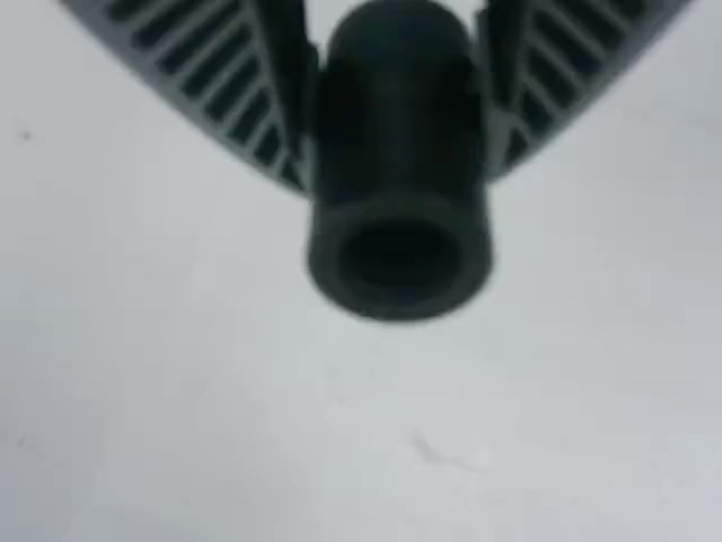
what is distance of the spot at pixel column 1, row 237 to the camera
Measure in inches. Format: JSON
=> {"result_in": 8}
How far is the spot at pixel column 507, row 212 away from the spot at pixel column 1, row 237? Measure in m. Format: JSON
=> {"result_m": 0.20}
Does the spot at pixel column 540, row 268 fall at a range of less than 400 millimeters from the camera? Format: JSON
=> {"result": true}
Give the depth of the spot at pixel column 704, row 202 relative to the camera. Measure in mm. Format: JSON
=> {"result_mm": 207}
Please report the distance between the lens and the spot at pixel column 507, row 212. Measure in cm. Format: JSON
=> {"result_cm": 20}
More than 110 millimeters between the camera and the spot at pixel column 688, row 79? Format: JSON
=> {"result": true}
